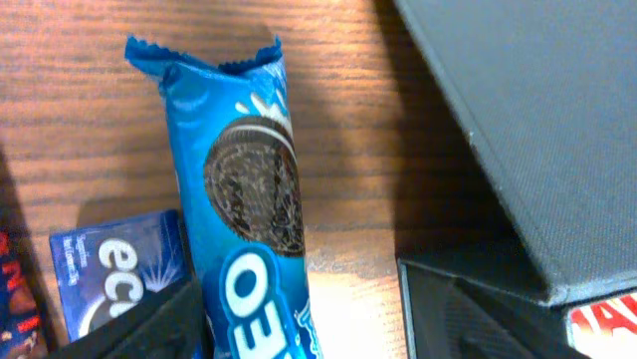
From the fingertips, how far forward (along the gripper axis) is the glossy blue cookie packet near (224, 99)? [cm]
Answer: about 2.7 cm
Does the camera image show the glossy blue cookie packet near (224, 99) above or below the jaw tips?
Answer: above
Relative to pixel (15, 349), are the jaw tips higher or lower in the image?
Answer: higher
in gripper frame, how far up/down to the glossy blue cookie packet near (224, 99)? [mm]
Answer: 51 mm up
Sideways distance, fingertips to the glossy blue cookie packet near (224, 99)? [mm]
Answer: 28 mm left
